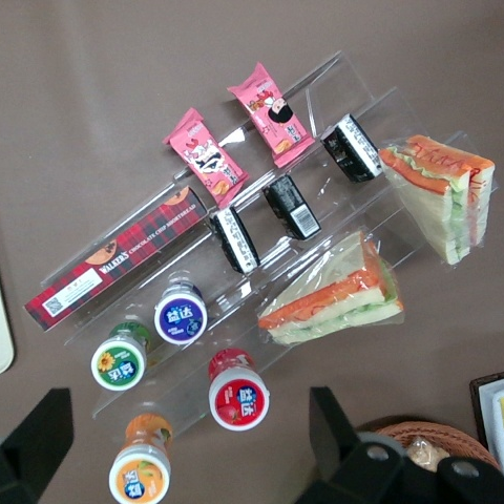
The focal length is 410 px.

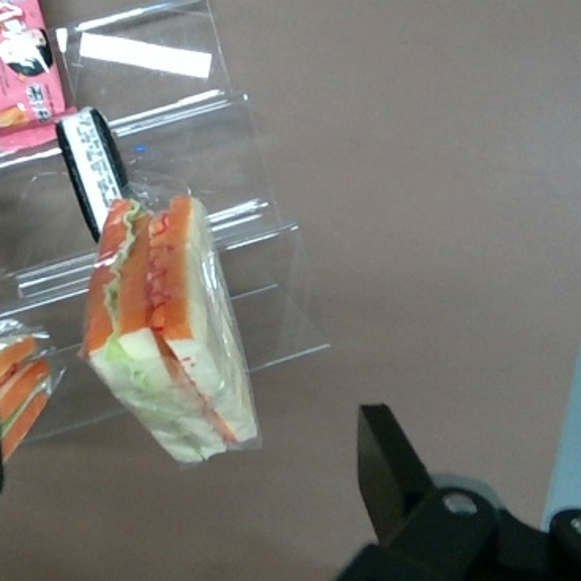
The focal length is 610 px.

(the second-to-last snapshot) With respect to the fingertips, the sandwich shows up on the right side of the frame.
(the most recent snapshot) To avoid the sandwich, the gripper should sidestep right.
